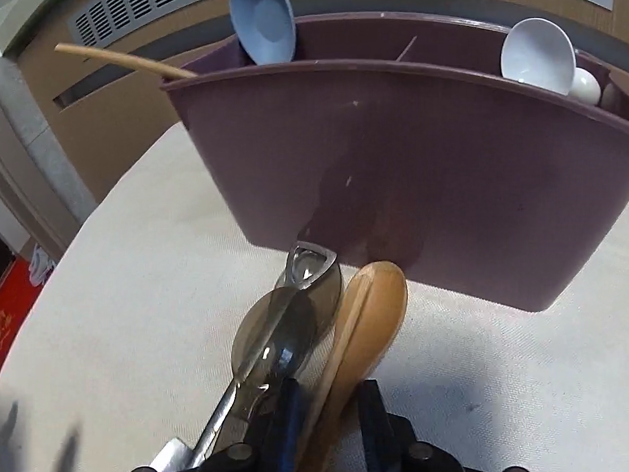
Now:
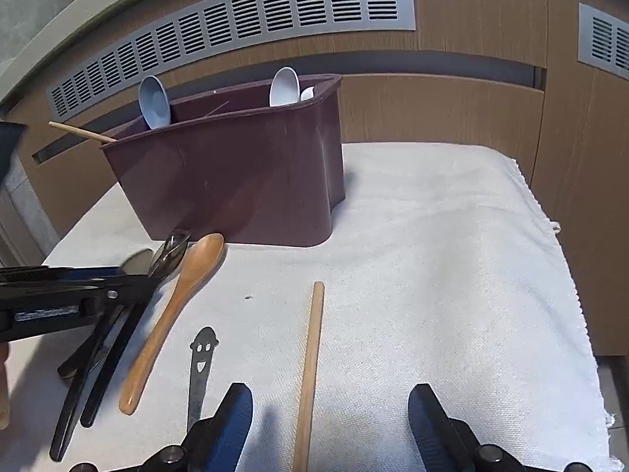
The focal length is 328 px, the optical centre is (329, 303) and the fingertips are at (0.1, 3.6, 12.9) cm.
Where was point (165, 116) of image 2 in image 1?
[283, 41]
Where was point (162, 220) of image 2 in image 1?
[272, 216]
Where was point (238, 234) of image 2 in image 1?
[411, 267]
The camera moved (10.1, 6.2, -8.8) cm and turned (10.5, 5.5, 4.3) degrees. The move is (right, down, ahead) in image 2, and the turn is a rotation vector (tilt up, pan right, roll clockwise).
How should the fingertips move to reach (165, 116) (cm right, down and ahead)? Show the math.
Match in image 1: (283, 41)
Lens distortion: too large to triangulate
Depth ≈ 22.5 cm
Right of the camera ≈ -14.3 cm
Down from the camera ≈ -16.4 cm
Offset = (right, down, depth) - fingertips = (-14.3, -16.4, 22.5) - (0.1, 3.6, 12.9) = (-14.4, -20.0, 9.6) cm
Between the fingers? no
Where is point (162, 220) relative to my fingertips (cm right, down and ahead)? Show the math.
Match in image 1: (272, 216)
Lens distortion: too large to triangulate
Depth ≈ 23.9 cm
Right of the camera ≈ -13.8 cm
Down from the camera ≈ -6.9 cm
Offset = (right, down, depth) - fingertips = (-13.8, -6.9, 23.9) - (0.1, 3.6, 12.9) = (-13.9, -10.5, 11.0) cm
Between the fingers? no
